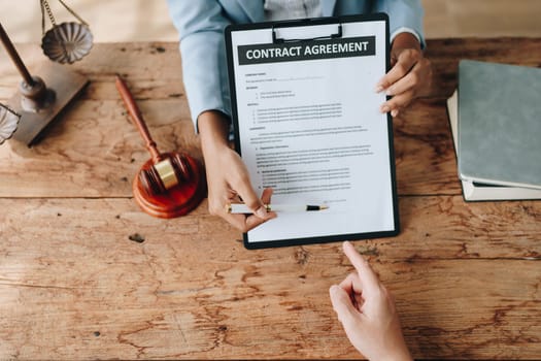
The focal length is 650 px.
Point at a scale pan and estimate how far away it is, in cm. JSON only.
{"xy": [67, 42], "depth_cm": 105.8}
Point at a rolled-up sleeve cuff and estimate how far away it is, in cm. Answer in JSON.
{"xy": [407, 31], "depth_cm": 104.7}
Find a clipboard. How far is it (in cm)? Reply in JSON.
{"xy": [315, 125], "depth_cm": 96.1}
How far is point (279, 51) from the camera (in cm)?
93.3
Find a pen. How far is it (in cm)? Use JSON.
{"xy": [273, 207], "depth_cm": 96.3}
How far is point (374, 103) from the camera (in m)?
0.960
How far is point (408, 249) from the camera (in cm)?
99.8
